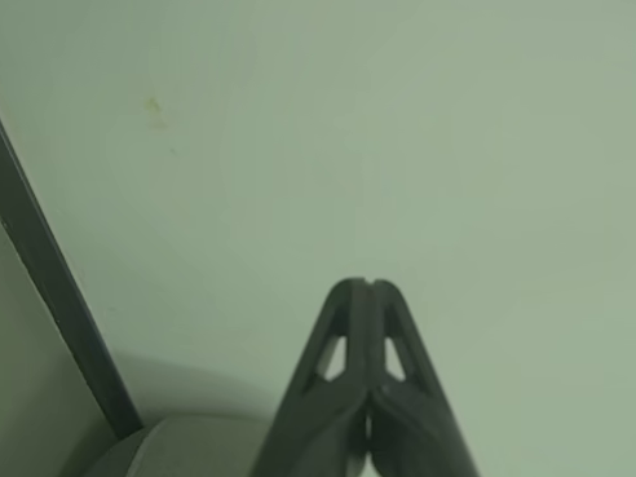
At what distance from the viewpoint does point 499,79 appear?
0.512m

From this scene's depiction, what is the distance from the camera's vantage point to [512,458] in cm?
68.6

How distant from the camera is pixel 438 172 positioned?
56.1 centimetres

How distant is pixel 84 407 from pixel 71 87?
38.9 centimetres

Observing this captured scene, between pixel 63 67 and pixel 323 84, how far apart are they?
0.746ft

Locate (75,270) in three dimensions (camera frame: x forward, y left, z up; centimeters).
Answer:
(67.3, 25.4, -3.5)

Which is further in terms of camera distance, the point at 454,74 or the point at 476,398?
the point at 476,398

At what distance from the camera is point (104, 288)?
67.9cm

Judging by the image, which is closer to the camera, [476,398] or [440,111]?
[440,111]

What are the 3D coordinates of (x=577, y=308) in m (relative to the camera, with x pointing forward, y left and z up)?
(0.584, -0.251, -0.067)

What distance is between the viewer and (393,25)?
505 mm

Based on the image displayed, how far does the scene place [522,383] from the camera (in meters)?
0.636

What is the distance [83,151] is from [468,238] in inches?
14.57

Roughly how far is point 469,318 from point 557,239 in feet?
0.409

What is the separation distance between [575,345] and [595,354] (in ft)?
0.076

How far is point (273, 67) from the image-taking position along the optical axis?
1.758 feet

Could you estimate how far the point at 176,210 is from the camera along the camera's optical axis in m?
0.618

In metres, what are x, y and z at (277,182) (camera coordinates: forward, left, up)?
(0.589, 0.036, 0.051)

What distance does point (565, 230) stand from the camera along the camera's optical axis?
55.3 centimetres

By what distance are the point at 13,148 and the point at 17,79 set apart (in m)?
0.069

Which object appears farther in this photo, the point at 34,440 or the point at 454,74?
the point at 34,440
